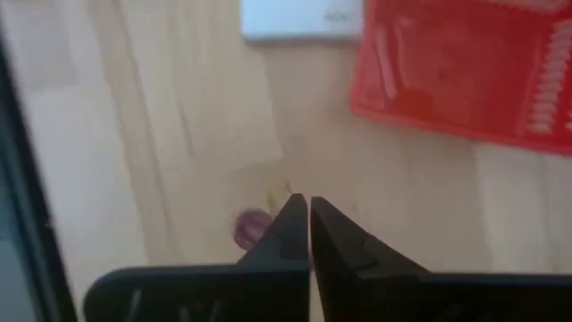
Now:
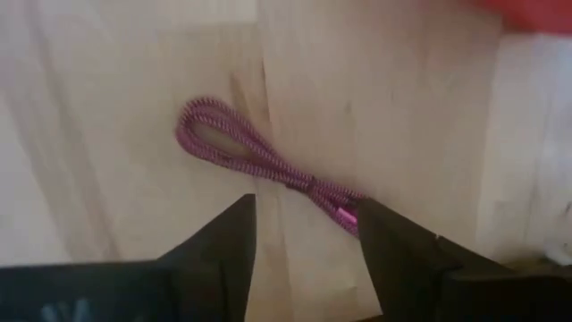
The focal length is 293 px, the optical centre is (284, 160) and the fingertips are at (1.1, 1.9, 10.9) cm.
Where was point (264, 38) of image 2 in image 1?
[287, 166]
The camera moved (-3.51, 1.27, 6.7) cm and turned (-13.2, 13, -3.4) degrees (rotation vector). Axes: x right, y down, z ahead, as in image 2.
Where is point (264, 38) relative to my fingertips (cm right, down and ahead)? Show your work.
Match in image 1: (287, 166)
Lens distortion: small
With the camera's turn undone = (287, 166) rotated by (13.2, -13, 3.4) degrees = (220, 95)
Disparity in y = 95 - 38 = 57 px
Pixels from centre = 95 - 160 = -65 px
Depth = (focal length * move down - pixels from centre * move ahead) / disparity = (293 * 1.27 - (-65) * 6.7) / 57 = (372.11 - (-435.5)) / 57 = 807.61 / 57 = 14.2 cm
Right of the camera = (x - centre x) * depth / focal length = (264 - 284) * 14.2 / 293 = -1.0 cm
Down from the camera = (y - centre y) * depth / focal length = (38 - 160) * 14.2 / 293 = -5.9 cm
From the fingertips = (right, down, depth) - fingertips = (-1.0, -5.9, 14.2) - (1.1, 1.9, 10.9) = (-2.1, -7.8, 3.3) cm
Between the fingers? no
